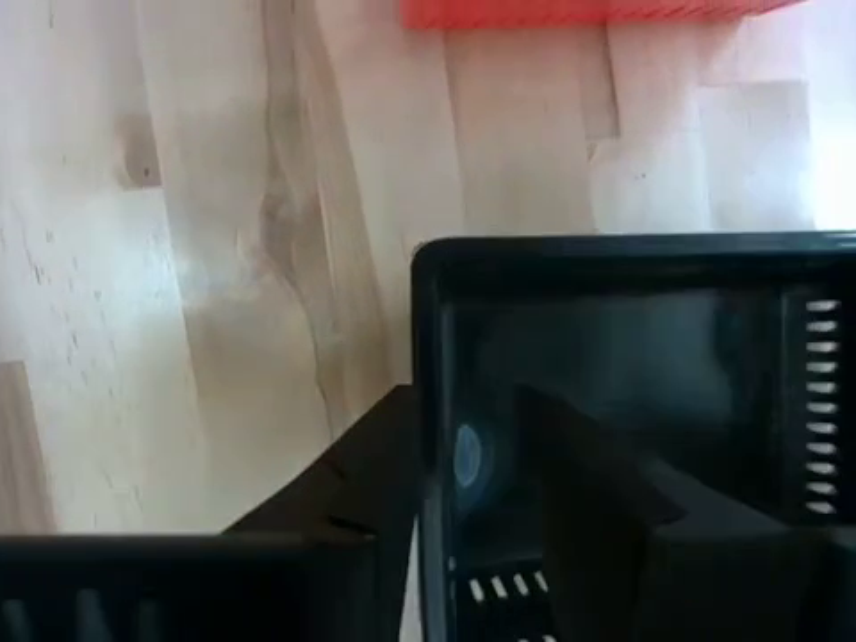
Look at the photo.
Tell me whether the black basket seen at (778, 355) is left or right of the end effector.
right

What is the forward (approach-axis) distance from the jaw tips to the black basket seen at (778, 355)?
89 mm

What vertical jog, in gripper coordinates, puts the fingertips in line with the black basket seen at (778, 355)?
27 mm down

